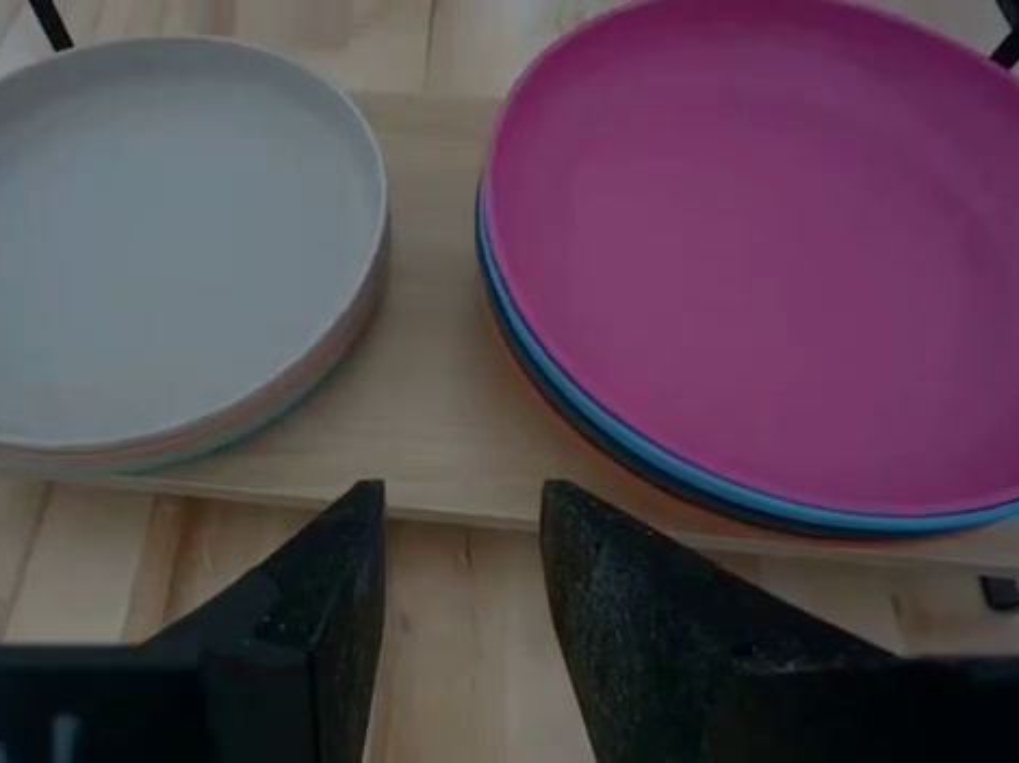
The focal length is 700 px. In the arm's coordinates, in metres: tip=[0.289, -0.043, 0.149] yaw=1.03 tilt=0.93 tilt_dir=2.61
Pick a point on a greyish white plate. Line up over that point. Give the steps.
Greyish white plate: pixel (124, 230)
Where the gripper would land: (448, 700)
Gap right in the picture ≈ -0.123 m
Gap up in the picture ≈ 0.158 m
Picture right, in the arm's axes = (cos(yaw), sin(yaw)) = (cos(1.03), sin(1.03)) = (0.515, 0.857)
Picture up, in the arm's axes = (-sin(yaw), cos(yaw)) = (-0.857, 0.515)
Move = gap right × picture right + gap up × picture up = -0.123 × (0.515, 0.857) + 0.158 × (-0.857, 0.515) = (-0.199, -0.024) m
Target = tip + move = (0.289, -0.043) + (-0.199, -0.024) = (0.090, -0.067) m
Length of the move = √((-0.199)² + (-0.024)²) = 0.200 m
Lined up before the move (within 0.02 m)? 0.200 ≥ 0.02, so no
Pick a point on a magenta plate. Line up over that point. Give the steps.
Magenta plate: pixel (792, 194)
Where the gripper would land: (448, 700)
Gap right in the picture ≈ 0.126 m
Gap up in the picture ≈ 0.155 m
Picture right, in the arm's axes = (cos(yaw), sin(yaw)) = (cos(1.03), sin(1.03)) = (0.515, 0.857)
Picture up, in the arm's axes = (-sin(yaw), cos(yaw)) = (-0.857, 0.515)
Move = gap right × picture right + gap up × picture up = 0.126 × (0.515, 0.857) + 0.155 × (-0.857, 0.515) = (-0.068, 0.188) m
Target = tip + move = (0.289, -0.043) + (-0.068, 0.188) = (0.221, 0.145) m
Length of the move = √((-0.068)² + 0.188²) = 0.200 m
Lined up before the move (within 0.02 m)? 0.200 ≥ 0.02, so no
